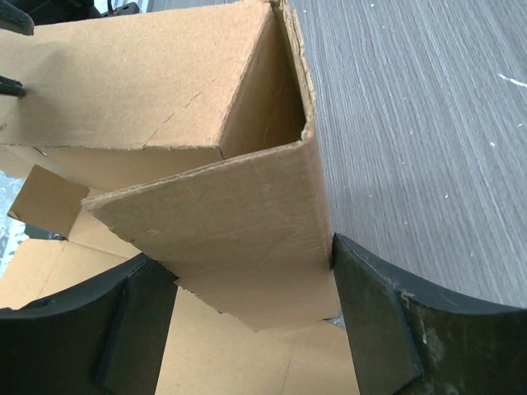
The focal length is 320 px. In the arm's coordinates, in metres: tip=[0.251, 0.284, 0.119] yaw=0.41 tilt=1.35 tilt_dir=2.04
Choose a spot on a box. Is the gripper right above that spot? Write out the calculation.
Box: at (198, 144)
Going straight down, the gripper lands at: (254, 239)
Error right in the picture ≈ 0.003 m
Error up in the picture ≈ 0.003 m
Picture right, in the arm's axes = (cos(yaw), sin(yaw)) = (cos(0.41), sin(0.41)) = (0.917, 0.399)
Picture up, in the arm's axes = (-sin(yaw), cos(yaw)) = (-0.399, 0.917)
Move = error right × picture right + error up × picture up = 0.003 × (0.917, 0.399) + 0.003 × (-0.399, 0.917) = (0.002, 0.004) m
Goal = tip + move = (0.251, 0.284) + (0.002, 0.004) = (0.253, 0.288) m
Length of the move = √(0.002² + 0.004²) = 0.004 m
Lined up (within 0.02 m)? 0.004 < 0.02, so yes
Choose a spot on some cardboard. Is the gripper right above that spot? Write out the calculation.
Cardboard: at (215, 355)
Going straight down, the gripper lands at: (254, 239)
Error right in the picture ≈ -0.059 m
Error up in the picture ≈ -0.046 m
Picture right, in the arm's axes = (cos(yaw), sin(yaw)) = (cos(0.41), sin(0.41)) = (0.917, 0.399)
Picture up, in the arm's axes = (-sin(yaw), cos(yaw)) = (-0.399, 0.917)
Move = error right × picture right + error up × picture up = -0.059 × (0.917, 0.399) + (-0.046) × (-0.399, 0.917) = (-0.036, -0.066) m
Goal = tip + move = (0.251, 0.284) + (-0.036, -0.066) = (0.215, 0.218) m
Length of the move = √((-0.036)² + (-0.066)²) = 0.075 m
Lined up (within 0.02 m)? 0.075 ≥ 0.02, so no
